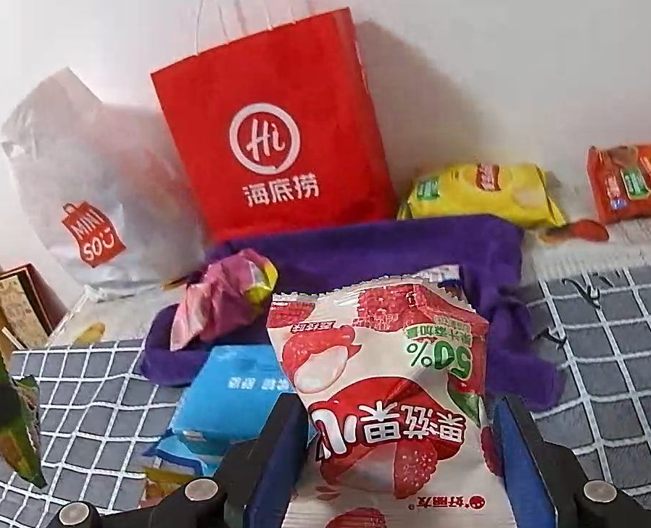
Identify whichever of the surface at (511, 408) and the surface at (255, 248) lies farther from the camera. The surface at (255, 248).
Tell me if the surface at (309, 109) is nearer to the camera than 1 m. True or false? True.
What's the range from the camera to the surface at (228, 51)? 0.42 m.
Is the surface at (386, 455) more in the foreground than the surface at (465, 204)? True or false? True.
